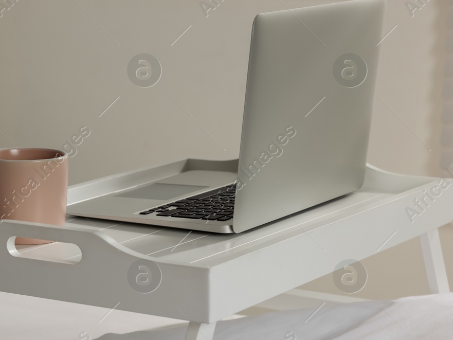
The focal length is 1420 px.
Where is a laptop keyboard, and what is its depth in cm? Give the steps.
Pixel: (200, 205)
Opposite edges: (140, 214), (235, 199)
Size in the image = √((235 − 140)² + (214 − 199)²) = 96 px
Actual size ≈ 10.3 cm
Distance from the camera = focal length × actual size / size in the image = 1420 × 10.3 / 96 = 152.4 cm
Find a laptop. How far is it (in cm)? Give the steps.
Pixel: (277, 127)
Opposite edges: (161, 226), (383, 16)
Size in the image = √((383 − 161)² + (226 − 16)²) = 306 px
Actual size ≈ 31.6 cm
Distance from the camera = focal length × actual size / size in the image = 1420 × 31.6 / 306 = 146.6 cm
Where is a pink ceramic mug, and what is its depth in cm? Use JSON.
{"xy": [18, 188], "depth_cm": 144.9}
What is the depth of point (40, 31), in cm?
293.3
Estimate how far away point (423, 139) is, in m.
2.468
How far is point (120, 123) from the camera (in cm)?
285.2
